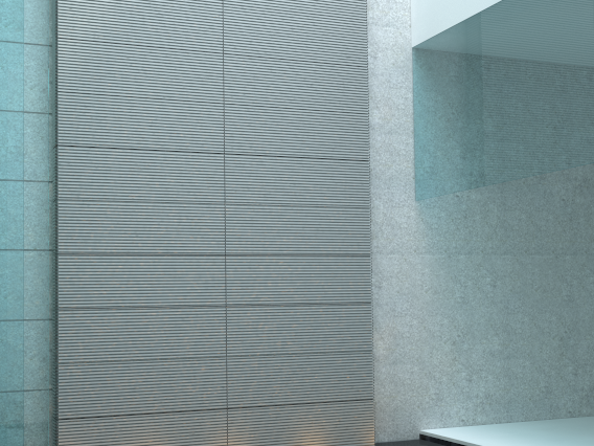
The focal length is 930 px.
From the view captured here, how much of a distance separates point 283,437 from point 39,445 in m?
2.40

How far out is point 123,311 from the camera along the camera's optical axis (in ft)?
17.7

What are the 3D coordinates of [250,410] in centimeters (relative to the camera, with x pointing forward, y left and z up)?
(564, 28, -115)

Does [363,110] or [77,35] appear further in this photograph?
[363,110]

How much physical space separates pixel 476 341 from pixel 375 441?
3.37 feet

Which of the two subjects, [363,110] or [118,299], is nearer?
[118,299]

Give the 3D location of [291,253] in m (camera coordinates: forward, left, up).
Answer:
(5.84, 0.04, -0.20)

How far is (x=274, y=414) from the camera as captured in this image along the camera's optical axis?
5.71 meters

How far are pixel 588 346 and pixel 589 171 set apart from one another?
1321mm

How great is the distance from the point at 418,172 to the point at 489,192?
0.62 m

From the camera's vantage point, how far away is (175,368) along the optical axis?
550cm

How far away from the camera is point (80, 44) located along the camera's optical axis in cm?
544

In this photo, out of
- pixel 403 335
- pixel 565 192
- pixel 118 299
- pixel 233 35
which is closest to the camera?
pixel 118 299

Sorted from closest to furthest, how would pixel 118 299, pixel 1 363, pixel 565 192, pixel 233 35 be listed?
pixel 1 363 → pixel 118 299 → pixel 233 35 → pixel 565 192

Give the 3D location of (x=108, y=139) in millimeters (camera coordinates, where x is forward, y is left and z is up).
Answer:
(5467, 1101, 484)

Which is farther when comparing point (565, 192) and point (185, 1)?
point (565, 192)

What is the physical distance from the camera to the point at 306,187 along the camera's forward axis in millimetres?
5901

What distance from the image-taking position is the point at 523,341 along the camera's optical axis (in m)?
6.64

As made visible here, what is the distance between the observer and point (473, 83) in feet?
18.9

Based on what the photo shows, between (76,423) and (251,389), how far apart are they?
3.45 ft

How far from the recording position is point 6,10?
11.9 ft

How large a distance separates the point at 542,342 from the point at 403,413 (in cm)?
124

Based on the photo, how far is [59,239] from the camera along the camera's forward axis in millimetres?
5314
